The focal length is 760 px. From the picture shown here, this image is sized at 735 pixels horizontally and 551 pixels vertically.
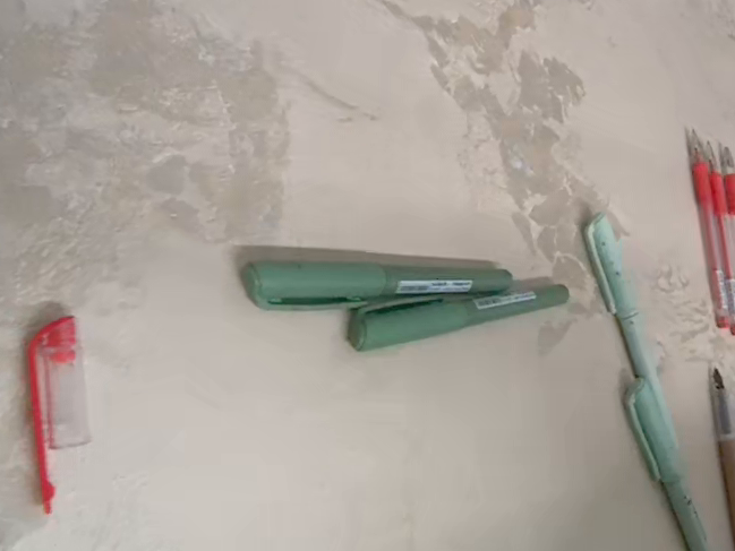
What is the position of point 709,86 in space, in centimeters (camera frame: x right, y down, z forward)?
(27.6, -14.4, 56.9)

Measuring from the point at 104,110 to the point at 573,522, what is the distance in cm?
26.8

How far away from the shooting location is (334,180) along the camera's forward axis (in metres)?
0.330

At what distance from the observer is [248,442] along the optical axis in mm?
286

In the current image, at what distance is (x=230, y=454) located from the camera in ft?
0.921

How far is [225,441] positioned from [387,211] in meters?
0.116

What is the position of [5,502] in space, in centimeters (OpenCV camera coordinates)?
(-9.6, 5.9, 24.3)

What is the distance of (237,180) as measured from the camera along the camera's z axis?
0.304 metres

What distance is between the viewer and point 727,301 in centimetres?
50.8

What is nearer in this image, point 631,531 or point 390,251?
point 390,251

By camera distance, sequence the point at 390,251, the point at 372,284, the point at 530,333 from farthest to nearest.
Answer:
the point at 530,333
the point at 390,251
the point at 372,284

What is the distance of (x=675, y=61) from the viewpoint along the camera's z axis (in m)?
0.538

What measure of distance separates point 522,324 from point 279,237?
0.446 feet

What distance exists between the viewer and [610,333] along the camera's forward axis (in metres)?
0.421

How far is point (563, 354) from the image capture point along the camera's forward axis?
392 mm

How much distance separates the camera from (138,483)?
0.263 m

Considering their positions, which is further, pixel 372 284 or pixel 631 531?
pixel 631 531

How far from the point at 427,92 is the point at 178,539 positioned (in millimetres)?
214

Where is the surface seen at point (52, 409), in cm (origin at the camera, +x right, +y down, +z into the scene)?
(-8.7, 3.6, 25.1)

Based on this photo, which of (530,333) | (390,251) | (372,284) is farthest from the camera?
(530,333)

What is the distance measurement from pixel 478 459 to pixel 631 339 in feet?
0.448

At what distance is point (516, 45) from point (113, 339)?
0.872ft
